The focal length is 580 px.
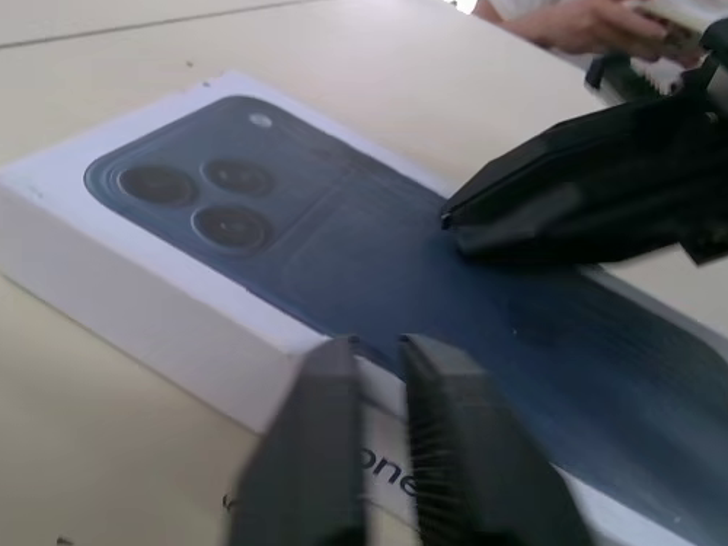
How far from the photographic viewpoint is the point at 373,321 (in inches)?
4.86

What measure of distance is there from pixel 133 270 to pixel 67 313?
31 millimetres

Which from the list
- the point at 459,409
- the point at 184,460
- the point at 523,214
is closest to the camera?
the point at 459,409

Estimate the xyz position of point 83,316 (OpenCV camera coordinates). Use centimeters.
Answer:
(-6.5, 1.0, 12.8)

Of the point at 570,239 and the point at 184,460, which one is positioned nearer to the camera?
the point at 184,460

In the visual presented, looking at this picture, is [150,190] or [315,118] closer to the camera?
[150,190]

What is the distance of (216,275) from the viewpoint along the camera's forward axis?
11.7 centimetres

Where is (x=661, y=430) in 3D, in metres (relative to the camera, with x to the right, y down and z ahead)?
(0.069, 0.037, 0.135)

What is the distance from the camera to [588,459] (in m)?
0.118

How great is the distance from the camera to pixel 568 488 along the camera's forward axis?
0.213 feet

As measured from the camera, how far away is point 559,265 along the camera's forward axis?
0.546 feet

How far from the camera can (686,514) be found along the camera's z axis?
0.117 metres

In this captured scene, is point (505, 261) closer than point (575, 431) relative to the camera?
No

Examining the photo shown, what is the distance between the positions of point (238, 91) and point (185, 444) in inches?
4.66

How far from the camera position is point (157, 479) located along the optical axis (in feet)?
0.366

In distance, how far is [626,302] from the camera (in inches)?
6.71

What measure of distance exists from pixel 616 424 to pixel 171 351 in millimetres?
101

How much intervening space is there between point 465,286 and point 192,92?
0.326 feet

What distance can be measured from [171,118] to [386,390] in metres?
0.099

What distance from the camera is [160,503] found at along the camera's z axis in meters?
0.108

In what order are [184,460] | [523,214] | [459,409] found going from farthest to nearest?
[523,214] → [184,460] → [459,409]

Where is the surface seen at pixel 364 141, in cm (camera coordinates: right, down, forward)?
(0.0, -4.3, 19.3)

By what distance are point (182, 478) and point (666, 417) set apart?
113mm
